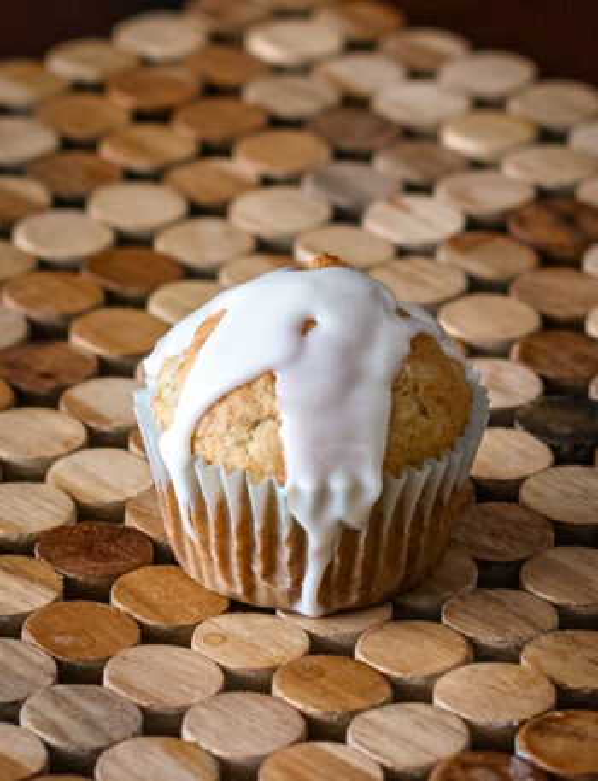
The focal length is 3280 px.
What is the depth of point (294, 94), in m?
0.836
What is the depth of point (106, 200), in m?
0.776
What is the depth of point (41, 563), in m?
0.646
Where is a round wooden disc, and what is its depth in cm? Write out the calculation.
Location: (79, 722)
Edges: (21, 718), (140, 725)
Size in pixels = sqrt((140 - 21)**2 + (725 - 718)**2) = 119 px
Actual size ~ 2.2 cm
Depth = focal length * actual size / size in pixels = 3280 * 2.2 / 119 = 60.6 cm
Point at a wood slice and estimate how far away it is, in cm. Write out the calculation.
Location: (243, 730)
Edges: (181, 732), (304, 728)
Size in pixels = sqrt((304 - 181)**2 + (732 - 728)**2) = 123 px
Actual size ~ 2.3 cm
Depth = focal length * actual size / size in pixels = 3280 * 2.3 / 123 = 61.3 cm
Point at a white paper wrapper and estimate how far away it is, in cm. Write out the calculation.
Location: (296, 557)
Edges: (170, 537), (453, 516)
Size in pixels = sqrt((453 - 170)**2 + (537 - 516)**2) = 284 px
Actual size ~ 5.5 cm
Depth = focal length * actual size / size in pixels = 3280 * 5.5 / 284 = 63.5 cm
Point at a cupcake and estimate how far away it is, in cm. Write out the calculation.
Location: (310, 438)
Edges: (293, 270), (327, 612)
Size in pixels = sqrt((327 - 293)**2 + (612 - 270)**2) = 344 px
Actual size ~ 6.6 cm
Depth = focal length * actual size / size in pixels = 3280 * 6.6 / 344 = 62.9 cm
